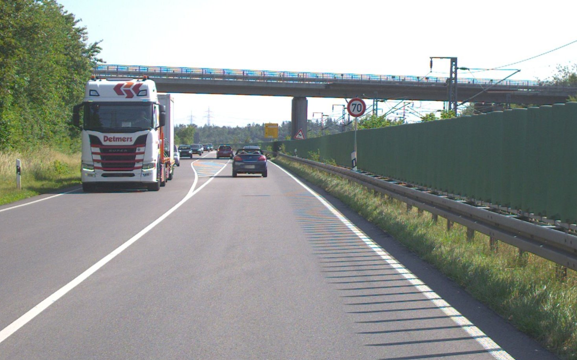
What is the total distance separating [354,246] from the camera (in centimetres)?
2020

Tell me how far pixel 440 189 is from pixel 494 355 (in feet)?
47.6

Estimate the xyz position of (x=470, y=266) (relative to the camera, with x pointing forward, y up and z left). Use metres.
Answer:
(15.72, -1.00, -2.12)

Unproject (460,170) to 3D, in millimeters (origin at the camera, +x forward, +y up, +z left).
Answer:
(21465, 146, -2742)

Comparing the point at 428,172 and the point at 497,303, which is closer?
the point at 497,303

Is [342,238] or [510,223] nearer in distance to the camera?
[510,223]

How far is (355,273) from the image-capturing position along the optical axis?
52.4 ft

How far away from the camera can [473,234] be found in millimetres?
19982

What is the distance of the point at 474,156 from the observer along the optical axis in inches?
783

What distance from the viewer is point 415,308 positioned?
12.6 meters

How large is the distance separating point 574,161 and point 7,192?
2620 centimetres

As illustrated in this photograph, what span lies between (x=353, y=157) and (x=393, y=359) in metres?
39.3

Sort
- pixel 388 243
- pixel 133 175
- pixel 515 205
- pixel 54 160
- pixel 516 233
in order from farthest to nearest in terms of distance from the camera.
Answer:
pixel 54 160 > pixel 133 175 > pixel 388 243 > pixel 515 205 > pixel 516 233

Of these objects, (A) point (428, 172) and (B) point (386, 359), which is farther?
(A) point (428, 172)

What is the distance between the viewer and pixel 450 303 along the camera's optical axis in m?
12.9

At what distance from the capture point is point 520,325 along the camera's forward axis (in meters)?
11.4

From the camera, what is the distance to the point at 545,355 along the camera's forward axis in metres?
9.79

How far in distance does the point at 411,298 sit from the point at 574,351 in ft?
11.6

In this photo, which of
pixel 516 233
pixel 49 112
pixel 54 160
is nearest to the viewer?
pixel 516 233

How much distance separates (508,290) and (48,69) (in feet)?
188

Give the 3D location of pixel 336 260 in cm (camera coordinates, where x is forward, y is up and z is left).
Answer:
(1758, -105, -64)

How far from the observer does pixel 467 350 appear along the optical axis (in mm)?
10078

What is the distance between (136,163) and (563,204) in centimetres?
3116
